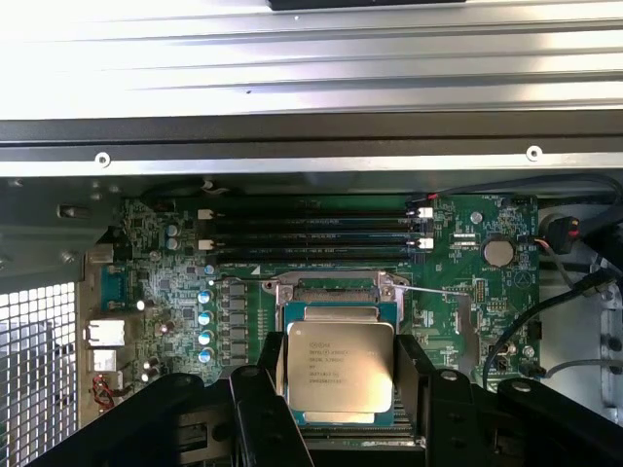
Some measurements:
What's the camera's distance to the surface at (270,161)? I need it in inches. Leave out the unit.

4.9

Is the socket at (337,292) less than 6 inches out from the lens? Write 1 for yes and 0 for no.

0

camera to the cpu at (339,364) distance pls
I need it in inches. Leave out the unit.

5.4

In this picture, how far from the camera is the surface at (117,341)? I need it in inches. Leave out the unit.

9.9

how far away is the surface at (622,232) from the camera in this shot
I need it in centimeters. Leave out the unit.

26.8

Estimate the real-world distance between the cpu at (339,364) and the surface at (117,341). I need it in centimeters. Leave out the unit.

17.9

